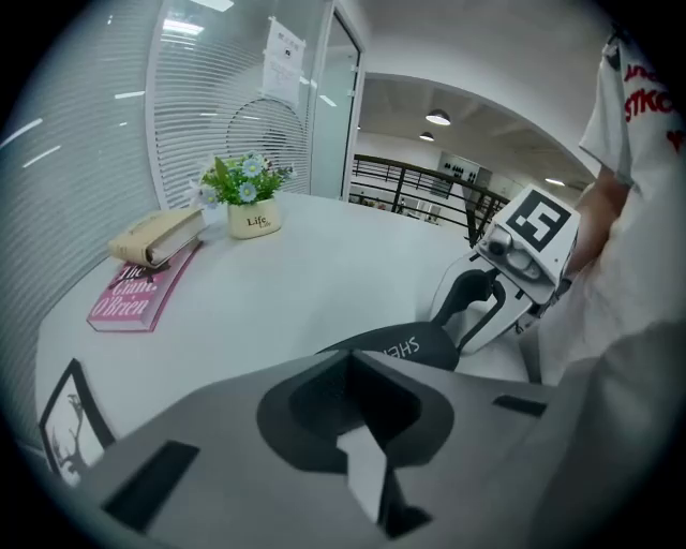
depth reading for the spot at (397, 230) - 44.6 cm
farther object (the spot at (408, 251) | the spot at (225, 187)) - The spot at (408, 251)
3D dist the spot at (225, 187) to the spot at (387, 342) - 37.0 cm
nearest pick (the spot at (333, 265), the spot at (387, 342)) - The spot at (387, 342)
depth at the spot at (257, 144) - 65.0 cm
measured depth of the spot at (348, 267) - 28.4 cm
